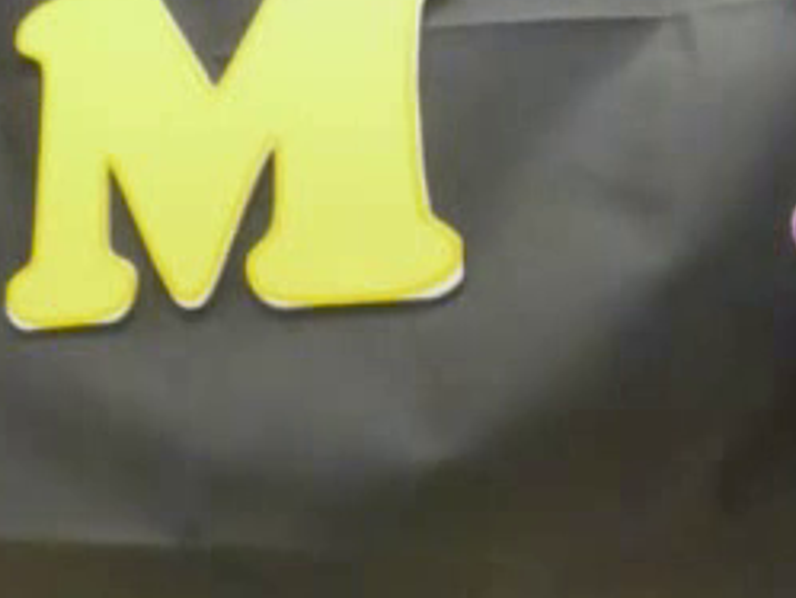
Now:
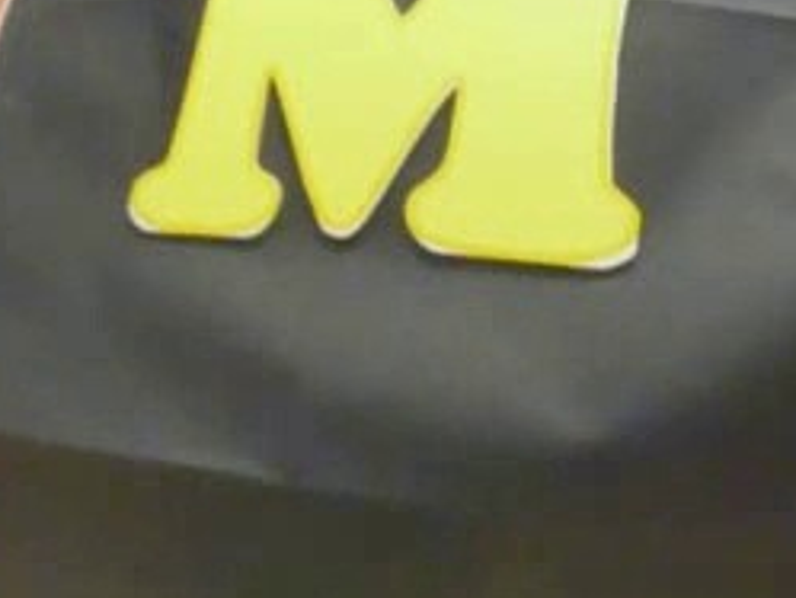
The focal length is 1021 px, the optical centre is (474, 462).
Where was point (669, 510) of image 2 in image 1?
[541, 516]
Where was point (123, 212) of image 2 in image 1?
[3, 315]
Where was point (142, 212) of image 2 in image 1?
[19, 312]
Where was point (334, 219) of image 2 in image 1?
[185, 290]
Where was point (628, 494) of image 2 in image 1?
[498, 507]
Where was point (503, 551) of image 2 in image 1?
[395, 577]
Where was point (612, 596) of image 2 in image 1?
out of view
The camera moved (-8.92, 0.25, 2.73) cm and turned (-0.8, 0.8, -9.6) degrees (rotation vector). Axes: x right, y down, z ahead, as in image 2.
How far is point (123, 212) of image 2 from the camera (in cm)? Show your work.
Same point in image 1: (3, 315)
Lens distortion: too large to triangulate
Estimated depth ≈ 64.6 cm
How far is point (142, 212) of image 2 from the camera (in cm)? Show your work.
Same point in image 1: (19, 312)
Lens distortion: too large to triangulate
Estimated depth ≈ 64.5 cm
